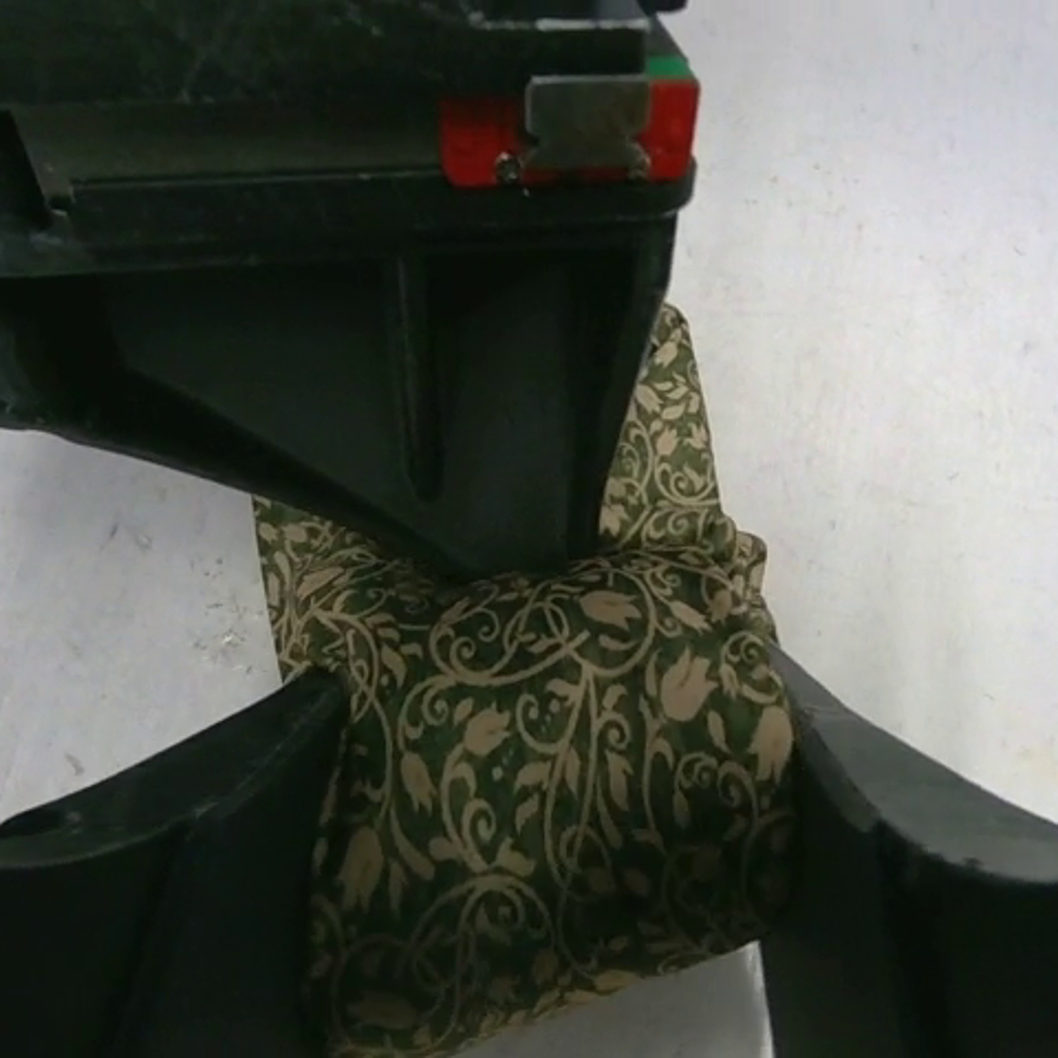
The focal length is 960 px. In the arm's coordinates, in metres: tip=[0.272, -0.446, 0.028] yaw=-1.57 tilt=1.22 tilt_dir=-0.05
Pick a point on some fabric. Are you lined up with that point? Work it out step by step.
Fabric: at (554, 849)
Where the gripper would land, going straight down: (572, 649)
Offset right in the image: about -0.006 m
Offset up in the image: about -0.031 m
Image right, in the arm's axes = (cos(yaw), sin(yaw)) = (cos(-1.57), sin(-1.57)) = (0.001, -1.000)
Image up, in the arm's axes = (-sin(yaw), cos(yaw)) = (1.000, 0.001)
Move = offset right * image right + offset up * image up = -0.006 * (0.001, -1.000) + (-0.031) * (1.000, 0.001) = (-0.031, 0.006) m
New position = tip + move = (0.272, -0.446) + (-0.031, 0.006) = (0.241, -0.440) m
Length of the move = sqrt((-0.031)^2 + 0.006^2) = 0.032 m
Lined up (within 0.02 m)? 0.032 >= 0.02, so no
